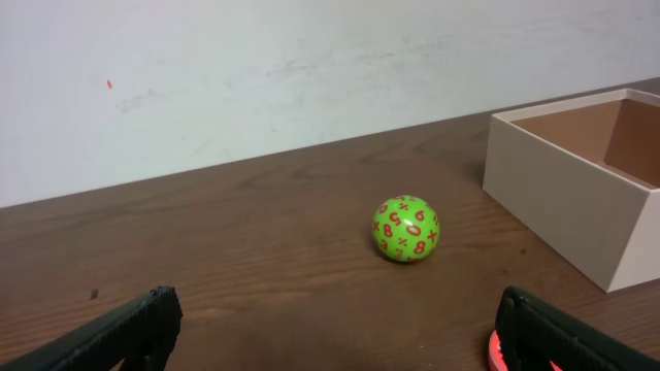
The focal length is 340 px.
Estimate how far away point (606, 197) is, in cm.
26.1
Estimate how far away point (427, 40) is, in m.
0.57
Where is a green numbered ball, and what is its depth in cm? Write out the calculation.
Pixel: (406, 229)
Opposite edges: (373, 236), (438, 220)
Apparent size = sqrt((438 - 373)**2 + (236 - 220)**2) = 67 px
True size ~ 6.4 cm
Distance from the camera = focal length * true size / apparent size = 340 * 6.4 / 67 = 32.5 cm
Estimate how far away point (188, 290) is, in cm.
34.7
